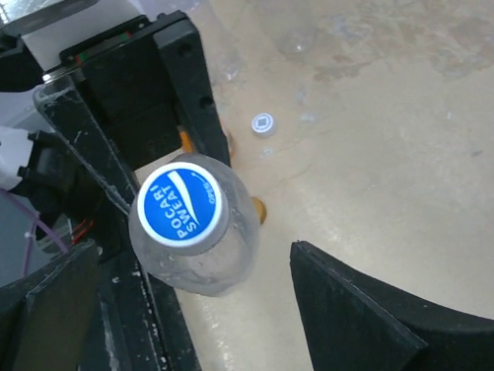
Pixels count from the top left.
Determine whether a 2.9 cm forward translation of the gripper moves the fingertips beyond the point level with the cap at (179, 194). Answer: yes
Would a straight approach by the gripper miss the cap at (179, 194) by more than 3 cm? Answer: no
